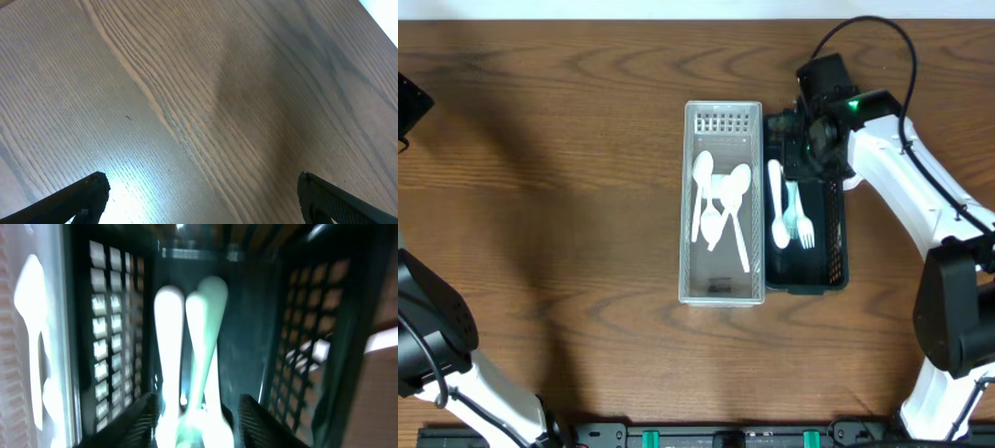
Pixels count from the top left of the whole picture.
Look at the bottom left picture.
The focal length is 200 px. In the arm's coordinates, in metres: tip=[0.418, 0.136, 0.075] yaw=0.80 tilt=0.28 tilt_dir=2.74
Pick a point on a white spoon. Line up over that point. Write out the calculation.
White spoon: at (31, 317)
Where the gripper would land: (207, 360)
Gap right in the picture ≈ -0.161 m
Gap up in the picture ≈ 0.036 m
Picture right, in the arm's axes = (cos(yaw), sin(yaw)) = (cos(0.80), sin(0.80)) = (0.697, 0.717)
Picture up, in the arm's axes = (-sin(yaw), cos(yaw)) = (-0.717, 0.697)
Move = gap right × picture right + gap up × picture up = -0.161 × (0.697, 0.717) + 0.036 × (-0.717, 0.697) = (-0.138, -0.090) m
Target = tip + move = (0.418, 0.136) + (-0.138, -0.090) = (0.280, 0.046) m
Distance to move = √((-0.138)² + (-0.090)²) = 0.165 m
Already lined up (within 0.02 m)? 0.165 ≥ 0.02, so no
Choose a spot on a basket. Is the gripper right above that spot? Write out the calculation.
Basket: at (118, 317)
Where the gripper would land: (207, 360)
Gap right in the picture ≈ -0.052 m
Gap up in the picture ≈ 0.040 m
Picture right, in the arm's axes = (cos(yaw), sin(yaw)) = (cos(0.80), sin(0.80)) = (0.697, 0.717)
Picture up, in the arm's axes = (-sin(yaw), cos(yaw)) = (-0.717, 0.697)
Move = gap right × picture right + gap up × picture up = -0.052 × (0.697, 0.717) + 0.040 × (-0.717, 0.697) = (-0.065, -0.009) m
Target = tip + move = (0.418, 0.136) + (-0.065, -0.009) = (0.353, 0.127) m
Distance to move = √((-0.065)² + (-0.009)²) = 0.066 m
Lined up (within 0.02 m)? 0.066 ≥ 0.02, so no
